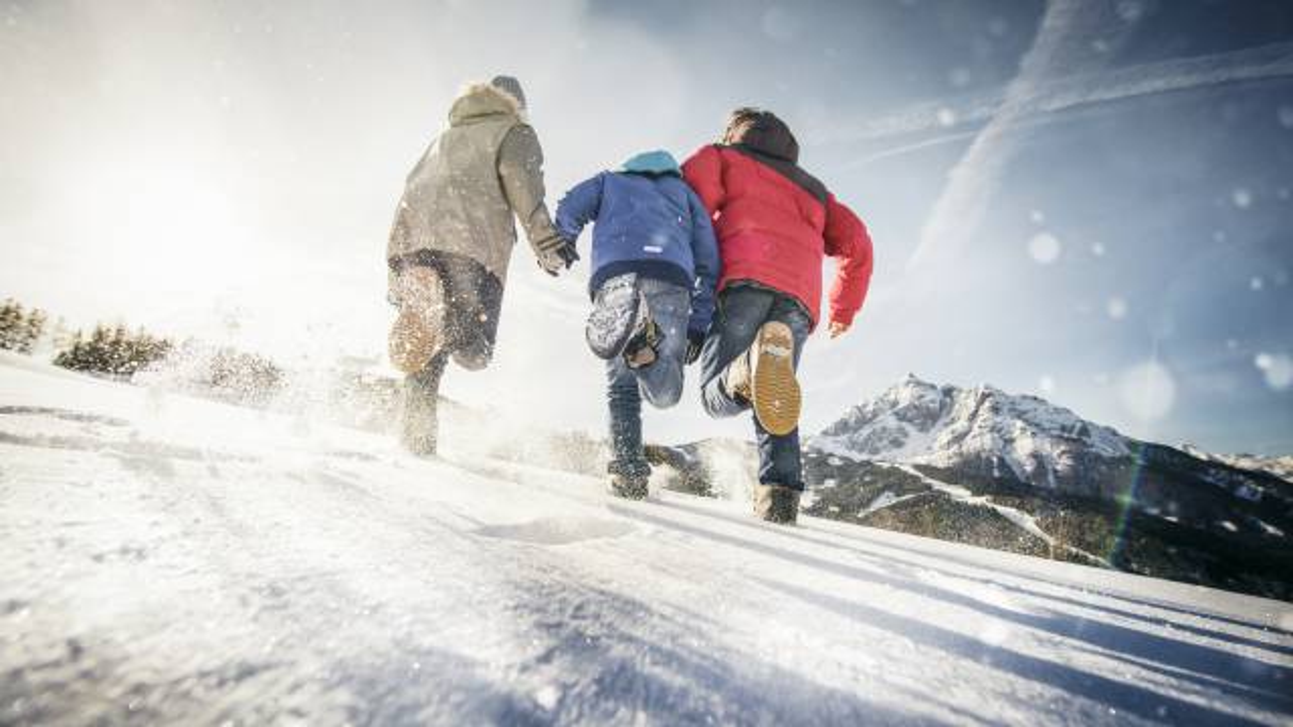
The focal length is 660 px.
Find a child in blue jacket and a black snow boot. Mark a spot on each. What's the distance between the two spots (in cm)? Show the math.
Child in blue jacket: at (641, 293), depth ~ 201.2 cm
Black snow boot: at (613, 316), depth ~ 197.2 cm
Offset in the image plane ~ 10.9 cm
Depth offset = 201.2 - 197.2 = 4.0 cm
Straight-line distance = sqrt(offset in the image plane**2 + depth offset**2) = sqrt(10.9**2 + 4.0**2) = 11.6 cm
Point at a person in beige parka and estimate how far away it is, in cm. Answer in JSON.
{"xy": [463, 243], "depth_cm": 229.5}
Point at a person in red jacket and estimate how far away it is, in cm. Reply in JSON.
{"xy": [772, 285], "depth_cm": 228.6}
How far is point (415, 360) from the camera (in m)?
2.15
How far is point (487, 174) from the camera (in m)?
2.39
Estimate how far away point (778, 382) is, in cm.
200.7
